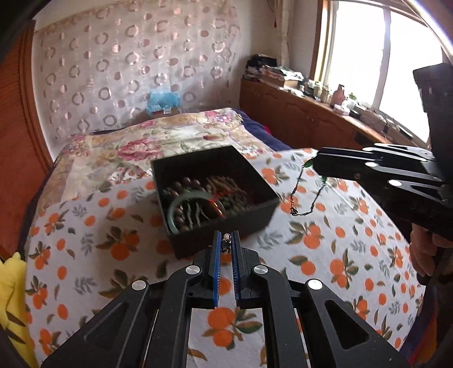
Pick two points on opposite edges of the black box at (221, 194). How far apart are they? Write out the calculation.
Actual size ≈ 13.5 cm
Opposite edges: (161, 211), (266, 182)
Apparent size = √((266 - 161)² + (211 - 182)²) = 109 px
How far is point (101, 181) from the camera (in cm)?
65.9
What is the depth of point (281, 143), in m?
1.039
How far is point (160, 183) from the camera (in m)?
0.240
